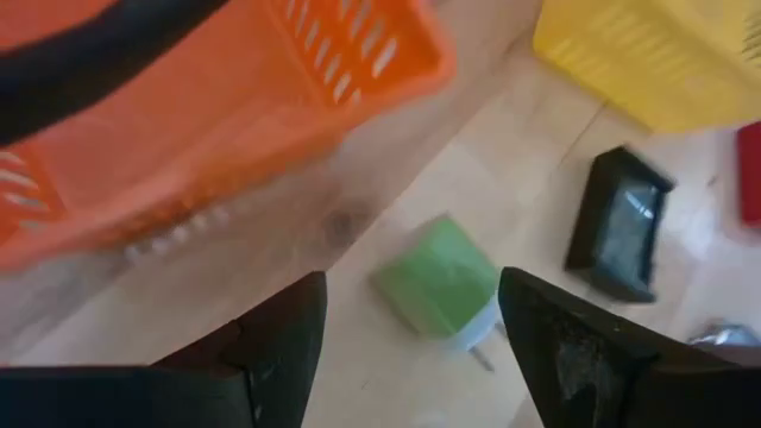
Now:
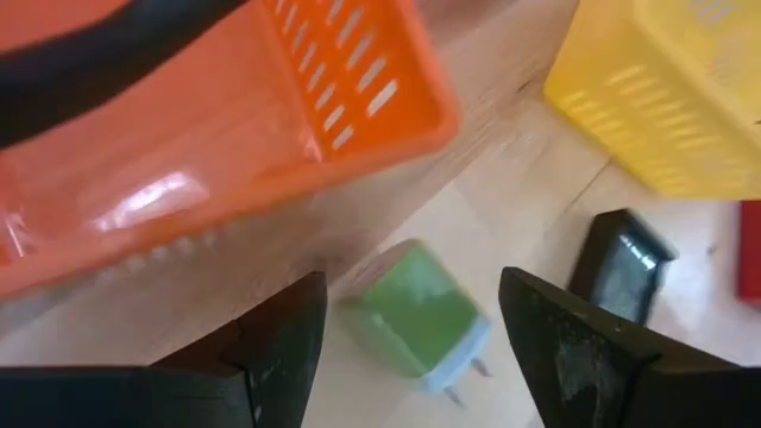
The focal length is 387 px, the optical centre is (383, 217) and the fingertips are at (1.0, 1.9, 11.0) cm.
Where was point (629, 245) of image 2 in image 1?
[629, 181]
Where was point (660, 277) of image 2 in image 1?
[662, 208]
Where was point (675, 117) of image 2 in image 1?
[659, 52]
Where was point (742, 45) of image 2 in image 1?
out of view
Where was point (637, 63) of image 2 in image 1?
[616, 4]
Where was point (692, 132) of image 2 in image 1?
[677, 64]
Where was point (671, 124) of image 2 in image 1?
[655, 60]
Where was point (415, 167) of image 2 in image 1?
[419, 125]
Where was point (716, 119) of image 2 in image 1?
[698, 49]
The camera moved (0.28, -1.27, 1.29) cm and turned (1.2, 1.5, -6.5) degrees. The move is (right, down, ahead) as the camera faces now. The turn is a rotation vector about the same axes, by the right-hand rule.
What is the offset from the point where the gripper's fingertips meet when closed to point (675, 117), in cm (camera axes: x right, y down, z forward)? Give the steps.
Same point in image 1: (659, 52)
Lens distortion: small
With the camera's turn undone = (659, 52) rotated by (-1.2, -1.5, 6.5) degrees = (658, 95)
Disparity in y = 95 - 117 = -22 px
Pixels from centre = 95 - 217 = -122 px
Depth = (focal length × move down - pixels from centre × move ahead) / disparity = (387 × (-1.27) - (-122) × 1.29) / (-22) = (-491.49 - (-157.38)) / (-22) = -334.11 / (-22) = 15.2 cm
Right of the camera ≈ 11.7 cm
Down from the camera ≈ -4.0 cm
From the fingertips = (right, down, depth) - fingertips = (11.7, -4.0, 15.2) - (1.0, 1.9, 11.0) = (10.7, -5.9, 4.2) cm
Between the fingers? no
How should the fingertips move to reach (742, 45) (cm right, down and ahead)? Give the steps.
Same point in image 1: out of view, so can't triangulate
Depth by eye ≈ 21.0 cm
Right of the camera ≈ 19.8 cm
Down from the camera ≈ -9.5 cm
From the fingertips = (right, down, depth) - fingertips = (19.8, -9.5, 21.0) - (1.0, 1.9, 11.0) = (18.8, -11.4, 10.0) cm
Between the fingers? no
